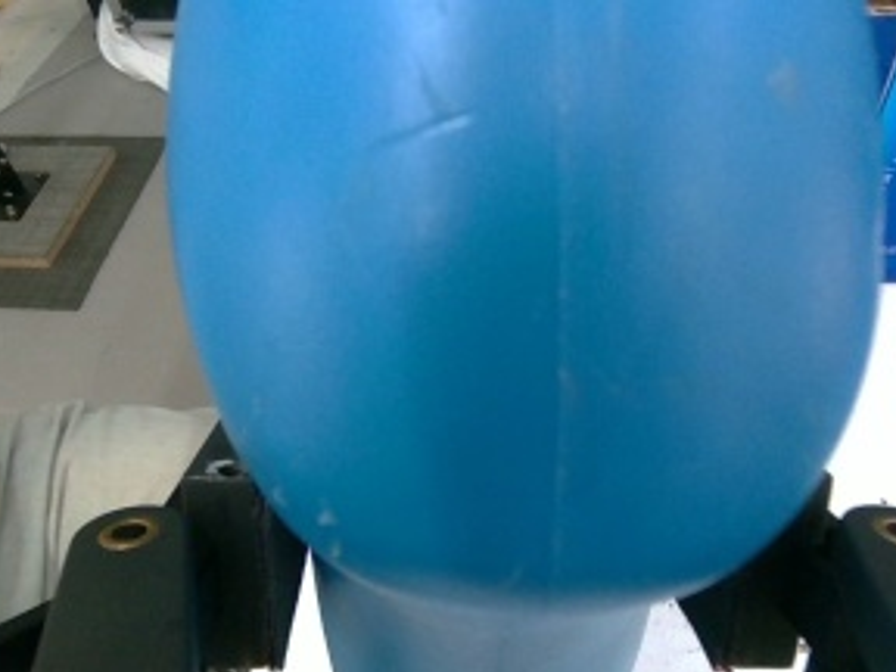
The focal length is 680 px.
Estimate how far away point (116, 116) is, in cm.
178.6
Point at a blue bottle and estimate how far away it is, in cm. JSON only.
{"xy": [527, 200], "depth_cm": 4.5}
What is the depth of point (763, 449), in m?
0.055
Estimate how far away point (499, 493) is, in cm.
5.3
